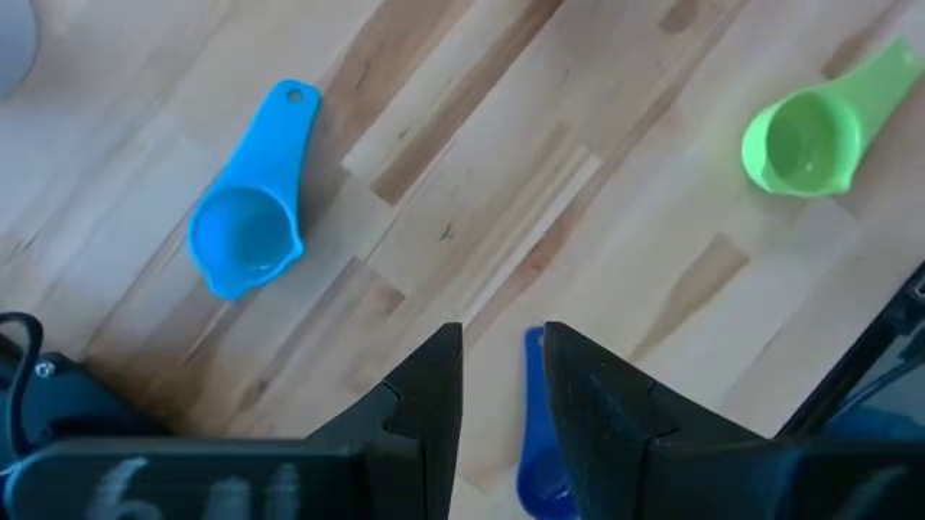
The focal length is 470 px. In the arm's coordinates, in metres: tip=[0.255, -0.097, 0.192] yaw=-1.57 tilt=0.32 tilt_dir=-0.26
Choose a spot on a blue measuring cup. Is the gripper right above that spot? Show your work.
Blue measuring cup: at (246, 239)
Going straight down, the gripper lands at: (456, 279)
Gap right in the image ≈ -0.135 m
Gap up in the image ≈ 0.027 m
Image right, in the arm's axes = (cos(yaw), sin(yaw)) = (cos(-1.57), sin(-1.57)) = (0.001, -1.000)
Image up, in the arm's axes = (-sin(yaw), cos(yaw)) = (1.000, 0.001)
Move = gap right * image right + gap up * image up = -0.135 * (0.001, -1.000) + 0.027 * (1.000, 0.001) = (0.027, 0.135) m
Target = tip + move = (0.255, -0.097) + (0.027, 0.135) = (0.282, 0.038) m
Distance to move = sqrt(0.027^2 + 0.135^2) = 0.138 m
Lined up (within 0.02 m)? 0.138 >= 0.02, so no
